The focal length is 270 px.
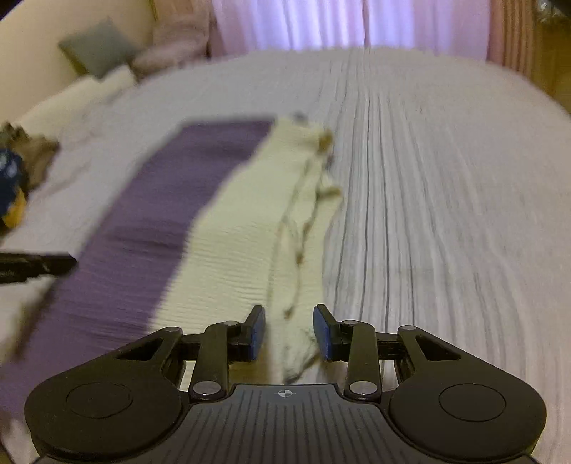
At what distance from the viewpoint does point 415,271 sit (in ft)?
0.63

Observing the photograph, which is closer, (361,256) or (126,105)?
(361,256)

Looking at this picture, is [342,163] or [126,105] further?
[126,105]

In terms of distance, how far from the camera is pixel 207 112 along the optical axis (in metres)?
0.50

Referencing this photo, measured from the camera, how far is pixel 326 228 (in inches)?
9.18

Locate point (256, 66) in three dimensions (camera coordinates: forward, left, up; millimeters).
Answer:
(770, 105, 624)

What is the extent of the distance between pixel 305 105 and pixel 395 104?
0.18 metres

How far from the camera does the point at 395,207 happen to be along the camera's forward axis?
0.799 ft

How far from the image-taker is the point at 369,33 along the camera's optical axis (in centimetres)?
107.1

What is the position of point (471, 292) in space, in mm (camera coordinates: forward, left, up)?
(171, -146, -36)

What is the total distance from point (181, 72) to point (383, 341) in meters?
1.27

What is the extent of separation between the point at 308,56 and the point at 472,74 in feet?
2.01

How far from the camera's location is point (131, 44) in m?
0.96

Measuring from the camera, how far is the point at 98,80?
869 millimetres

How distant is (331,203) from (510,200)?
0.746 ft

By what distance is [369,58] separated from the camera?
0.73 metres

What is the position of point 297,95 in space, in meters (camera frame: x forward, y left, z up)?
(0.505, -0.024, 0.323)

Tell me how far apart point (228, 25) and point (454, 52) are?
1.31m

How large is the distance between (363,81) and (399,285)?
0.58 meters

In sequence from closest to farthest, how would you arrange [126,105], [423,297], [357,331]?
[357,331] < [423,297] < [126,105]

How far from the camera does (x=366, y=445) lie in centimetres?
4.0

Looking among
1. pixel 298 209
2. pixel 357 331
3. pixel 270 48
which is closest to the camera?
pixel 357 331

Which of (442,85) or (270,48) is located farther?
(270,48)
